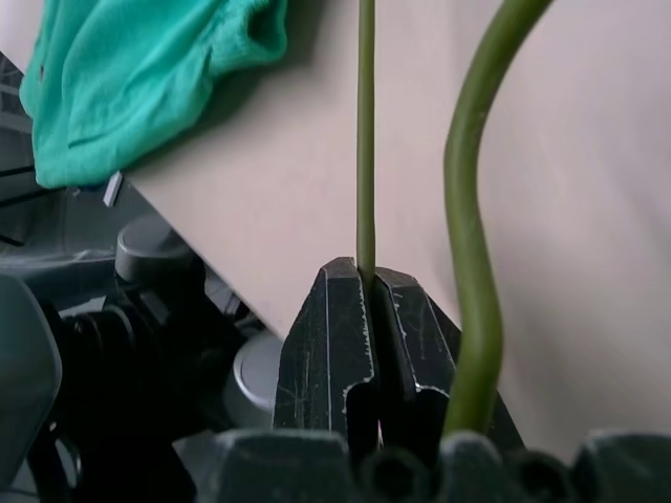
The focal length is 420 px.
closer one? the spot at pixel 445,347 / the spot at pixel 635,57
A) the spot at pixel 445,347
B) the spot at pixel 635,57
A

The spot at pixel 517,342 is how far from the camera?
A) 112 mm
B) 56 mm
C) 222 mm
A

Assess if the spot at pixel 639,162 is at a larger distance from the camera than the spot at pixel 156,99.
A) Yes
B) No
B

Say which is more distant from the camera: the spot at pixel 90,58 or the spot at pixel 173,89.
A) the spot at pixel 173,89
B) the spot at pixel 90,58
B

distance the spot at pixel 90,58 and the spot at pixel 639,162
A) 1086 mm
B) 556 mm
C) 285 mm
D) 2119 mm
C

Measure the straight-line distance from the spot at pixel 173,89 to the spot at pixel 156,99.
A) 14 mm
B) 30 mm
C) 65 mm
A

